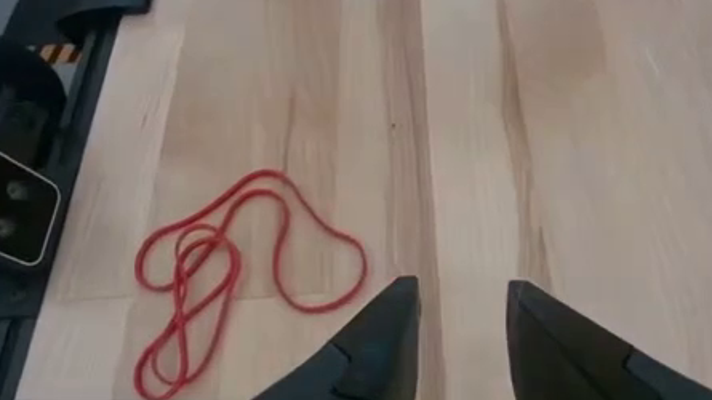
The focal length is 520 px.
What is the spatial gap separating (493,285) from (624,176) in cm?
8.0

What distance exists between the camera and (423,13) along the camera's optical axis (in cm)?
29.1

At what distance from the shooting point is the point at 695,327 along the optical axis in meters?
0.190

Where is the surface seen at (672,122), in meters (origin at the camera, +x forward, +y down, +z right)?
(0.231, -0.037, 0.151)

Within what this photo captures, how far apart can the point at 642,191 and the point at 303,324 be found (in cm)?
16.1

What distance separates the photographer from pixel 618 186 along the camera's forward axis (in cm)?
22.3

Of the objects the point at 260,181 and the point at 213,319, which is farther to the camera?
the point at 260,181

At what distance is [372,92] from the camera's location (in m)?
0.274

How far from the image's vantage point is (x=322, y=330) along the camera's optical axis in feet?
0.728

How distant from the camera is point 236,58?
0.303 meters

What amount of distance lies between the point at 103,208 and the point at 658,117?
0.276 m

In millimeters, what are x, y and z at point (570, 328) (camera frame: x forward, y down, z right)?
(78, 20, 34)

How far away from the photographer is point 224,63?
0.303 m

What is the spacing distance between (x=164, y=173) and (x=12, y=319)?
93mm

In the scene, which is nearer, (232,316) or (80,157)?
(232,316)

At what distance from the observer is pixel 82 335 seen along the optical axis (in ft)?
0.799

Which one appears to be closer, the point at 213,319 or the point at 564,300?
the point at 564,300
